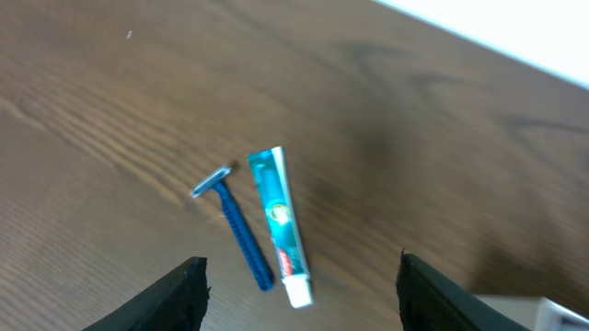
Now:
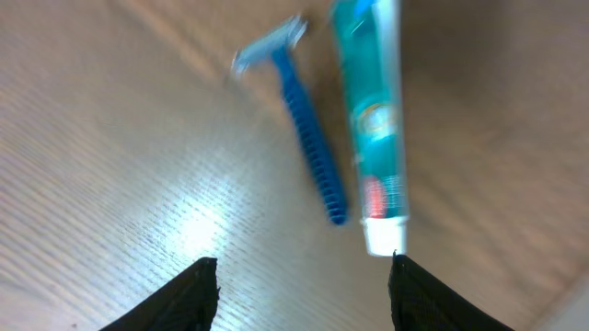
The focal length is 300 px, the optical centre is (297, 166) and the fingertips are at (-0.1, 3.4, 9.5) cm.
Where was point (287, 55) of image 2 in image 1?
[222, 184]
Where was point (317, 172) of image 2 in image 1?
[246, 254]
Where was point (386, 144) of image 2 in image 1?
[287, 227]
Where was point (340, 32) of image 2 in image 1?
[253, 170]
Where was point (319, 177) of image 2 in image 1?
[248, 258]
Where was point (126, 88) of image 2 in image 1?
[120, 217]
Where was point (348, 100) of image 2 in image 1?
[262, 206]
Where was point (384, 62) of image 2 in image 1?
[280, 181]
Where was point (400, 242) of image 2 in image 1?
[308, 294]
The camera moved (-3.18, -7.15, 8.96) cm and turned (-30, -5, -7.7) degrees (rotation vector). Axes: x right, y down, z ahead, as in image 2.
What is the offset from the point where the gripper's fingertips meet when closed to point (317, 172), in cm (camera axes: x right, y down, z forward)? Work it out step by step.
Match in image 1: (246, 254)
Lens distortion: small
With the camera's turn undone = (246, 254) rotated by (30, 5, 7.7) degrees = (273, 88)
Disparity in y = 88 - 172 = -84 px
Pixels from centre = 88 - 166 = -78 px
Depth = (focal length × move down - pixels from centre × move ahead) / disparity = (300 × (-7.15) - (-78) × 8.96) / (-84) = (-2145 - (-698.88)) / (-84) = -1446.12 / (-84) = 17.2 cm
Right of the camera = (x - centre x) × depth / focal length = (317 - 297) × 17.2 / 300 = 1.1 cm
Down from the camera = (y - centre y) × depth / focal length = (172 - 166) × 17.2 / 300 = 0.3 cm
From the fingertips = (right, down, depth) - fingertips = (1.1, 0.3, 17.2) - (-0.1, 3.4, 9.5) = (1.2, -3.1, 7.7) cm
Would the fingertips close on that exact spot? no
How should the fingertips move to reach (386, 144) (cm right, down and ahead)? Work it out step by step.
Match in image 1: (287, 227)
Lens distortion: small
With the camera's turn undone = (287, 227) rotated by (30, 5, 7.7) degrees = (317, 66)
Disparity in y = 66 - 144 = -78 px
Pixels from centre = 66 - 166 = -100 px
Depth = (focal length × move down - pixels from centre × move ahead) / disparity = (300 × (-7.15) - (-100) × 8.96) / (-78) = (-2145 - (-896)) / (-78) = -1249 / (-78) = 16.0 cm
Right of the camera = (x - centre x) × depth / focal length = (386 - 297) × 16.0 / 300 = 4.7 cm
Down from the camera = (y - centre y) × depth / focal length = (144 - 166) × 16.0 / 300 = -1.2 cm
From the fingertips = (right, down, depth) - fingertips = (4.7, -1.2, 16.0) - (-0.1, 3.4, 9.5) = (4.8, -4.6, 6.5) cm
Would the fingertips close on that exact spot? no
